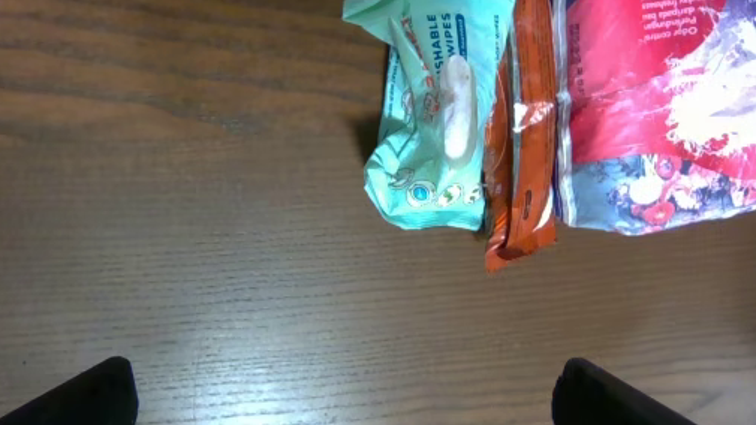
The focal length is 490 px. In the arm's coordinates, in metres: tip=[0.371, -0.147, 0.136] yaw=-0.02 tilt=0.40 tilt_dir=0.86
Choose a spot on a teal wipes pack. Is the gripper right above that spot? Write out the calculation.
Teal wipes pack: pixel (437, 15)
Going straight down, the gripper lands at: (263, 238)
Gap right in the image ≈ 0.065 m
Gap up in the image ≈ 0.096 m
Image right, in the arm's axes = (cos(yaw), sin(yaw)) = (cos(-0.02), sin(-0.02)) = (1.000, -0.020)
Image up, in the arm's axes = (-sin(yaw), cos(yaw)) = (0.020, 1.000)
Move = gap right × image right + gap up × image up = 0.065 × (1.000, -0.020) + 0.096 × (0.020, 1.000) = (0.067, 0.095) m
Goal = tip + move = (0.371, -0.147) + (0.067, 0.095) = (0.438, -0.052) m
Length of the move = √(0.067² + 0.095²) = 0.116 m
Lined up (within 0.02 m)? 0.116 ≥ 0.02, so no
